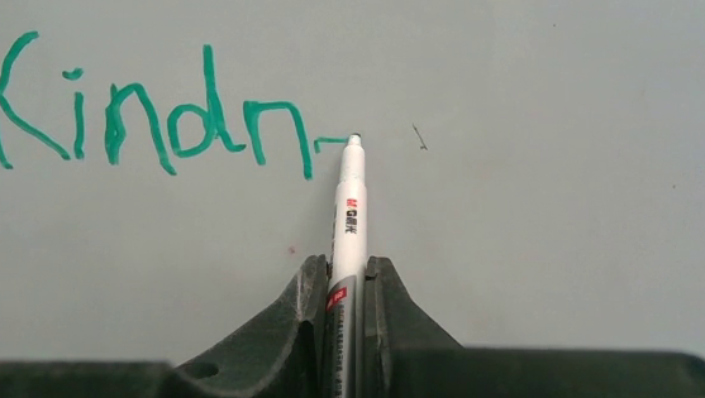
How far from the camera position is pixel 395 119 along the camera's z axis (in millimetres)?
194

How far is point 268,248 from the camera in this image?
208 mm

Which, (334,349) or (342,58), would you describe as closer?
(334,349)

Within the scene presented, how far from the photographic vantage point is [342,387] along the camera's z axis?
0.327ft

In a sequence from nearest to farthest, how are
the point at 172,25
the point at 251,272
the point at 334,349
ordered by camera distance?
the point at 334,349 < the point at 172,25 < the point at 251,272

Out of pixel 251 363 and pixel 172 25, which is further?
pixel 172 25

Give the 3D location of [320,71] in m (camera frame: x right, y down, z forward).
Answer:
(-0.011, -0.044, 0.188)

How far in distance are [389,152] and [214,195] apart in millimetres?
65

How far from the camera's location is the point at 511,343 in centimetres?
22.3

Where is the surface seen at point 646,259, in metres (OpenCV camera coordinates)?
(0.118, 0.024, 0.213)

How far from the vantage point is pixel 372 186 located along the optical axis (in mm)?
201

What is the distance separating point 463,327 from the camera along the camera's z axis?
0.220 meters

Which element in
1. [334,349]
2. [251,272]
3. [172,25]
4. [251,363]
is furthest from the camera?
[251,272]

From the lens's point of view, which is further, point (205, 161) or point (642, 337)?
point (642, 337)

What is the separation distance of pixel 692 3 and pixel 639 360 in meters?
0.197

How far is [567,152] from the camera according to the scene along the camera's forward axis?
0.652 feet

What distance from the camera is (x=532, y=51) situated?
18.8 centimetres

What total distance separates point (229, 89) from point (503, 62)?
0.310ft

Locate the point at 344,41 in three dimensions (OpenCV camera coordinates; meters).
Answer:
(-0.002, -0.053, 0.185)

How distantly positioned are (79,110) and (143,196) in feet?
0.118

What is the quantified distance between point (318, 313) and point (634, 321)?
17.4cm

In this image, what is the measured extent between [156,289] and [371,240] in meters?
0.084

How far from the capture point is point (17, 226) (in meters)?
0.204
